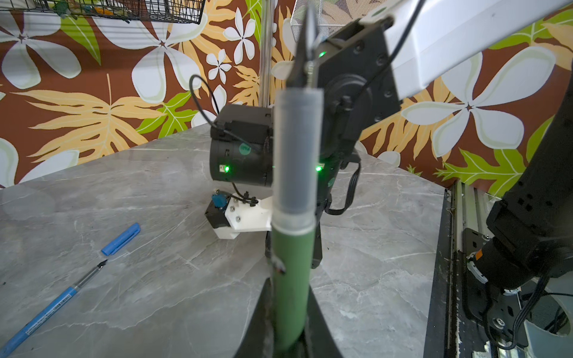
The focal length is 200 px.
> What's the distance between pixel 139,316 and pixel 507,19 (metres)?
roughly 0.433 m
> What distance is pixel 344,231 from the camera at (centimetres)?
roughly 39.8 cm
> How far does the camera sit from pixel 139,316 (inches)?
roughly 10.0 in
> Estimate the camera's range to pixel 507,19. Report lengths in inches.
roughly 4.9 in
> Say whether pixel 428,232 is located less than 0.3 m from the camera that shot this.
no
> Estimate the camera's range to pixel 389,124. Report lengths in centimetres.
roughly 62.4 cm
